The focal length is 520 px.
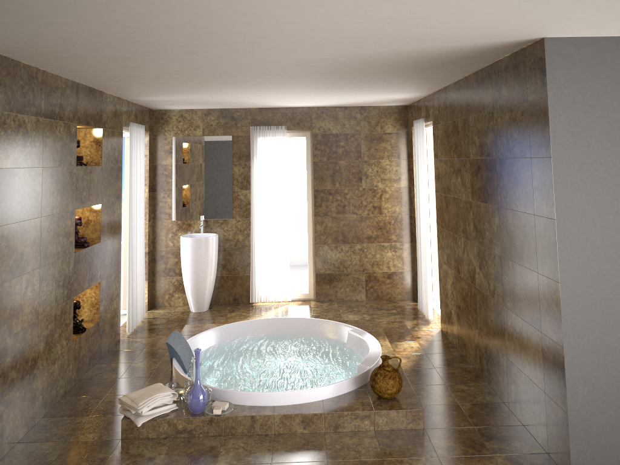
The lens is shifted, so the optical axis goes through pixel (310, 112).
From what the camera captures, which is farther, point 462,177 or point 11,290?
point 462,177

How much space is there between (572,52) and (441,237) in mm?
2834

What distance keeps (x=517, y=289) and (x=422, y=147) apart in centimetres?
257

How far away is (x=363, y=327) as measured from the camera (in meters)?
5.22

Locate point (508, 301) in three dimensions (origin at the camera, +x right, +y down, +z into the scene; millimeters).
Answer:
(1411, 1345, 3723)

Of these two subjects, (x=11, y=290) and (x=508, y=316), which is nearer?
(x=11, y=290)

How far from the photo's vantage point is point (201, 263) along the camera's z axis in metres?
6.25

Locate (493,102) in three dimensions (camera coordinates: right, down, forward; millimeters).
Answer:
(1379, -76, 3928)

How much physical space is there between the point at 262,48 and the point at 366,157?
12.7 feet

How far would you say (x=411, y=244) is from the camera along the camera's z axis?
22.2 ft

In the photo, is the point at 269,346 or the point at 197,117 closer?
the point at 269,346

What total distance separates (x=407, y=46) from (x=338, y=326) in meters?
3.11

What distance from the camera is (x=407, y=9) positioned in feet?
8.17

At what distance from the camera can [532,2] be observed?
2403 millimetres

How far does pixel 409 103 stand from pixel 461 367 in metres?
3.23

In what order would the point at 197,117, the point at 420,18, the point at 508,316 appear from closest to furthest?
1. the point at 420,18
2. the point at 508,316
3. the point at 197,117

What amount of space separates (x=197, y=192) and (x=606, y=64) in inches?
198

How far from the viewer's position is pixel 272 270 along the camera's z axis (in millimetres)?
6679

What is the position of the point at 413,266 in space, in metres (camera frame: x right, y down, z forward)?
(1.34, 1.99, 6.73)

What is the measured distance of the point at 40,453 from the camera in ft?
10.8

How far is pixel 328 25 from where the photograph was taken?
2.75 metres

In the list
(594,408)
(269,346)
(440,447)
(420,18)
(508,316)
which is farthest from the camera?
(269,346)

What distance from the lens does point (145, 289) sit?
6424mm
